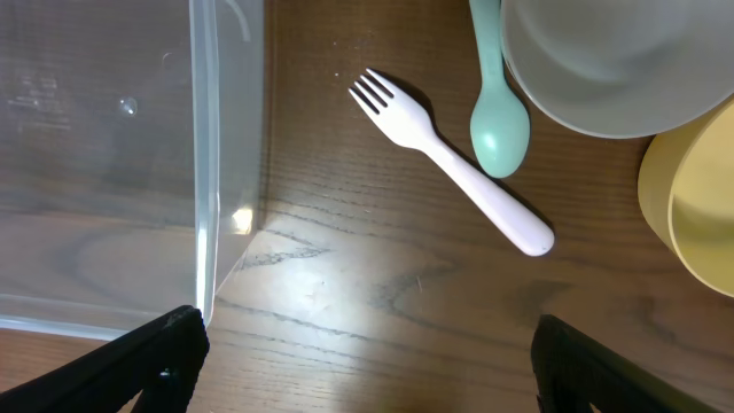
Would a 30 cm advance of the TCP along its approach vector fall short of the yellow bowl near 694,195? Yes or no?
no
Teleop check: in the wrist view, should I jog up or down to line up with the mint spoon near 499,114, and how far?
up by 3.0 cm
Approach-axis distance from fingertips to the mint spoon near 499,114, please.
14.3 cm
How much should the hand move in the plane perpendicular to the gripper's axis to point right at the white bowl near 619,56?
right by 14.2 cm, up by 6.1 cm
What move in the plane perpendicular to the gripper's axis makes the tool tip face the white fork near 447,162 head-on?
right by 5.0 cm, up by 0.1 cm
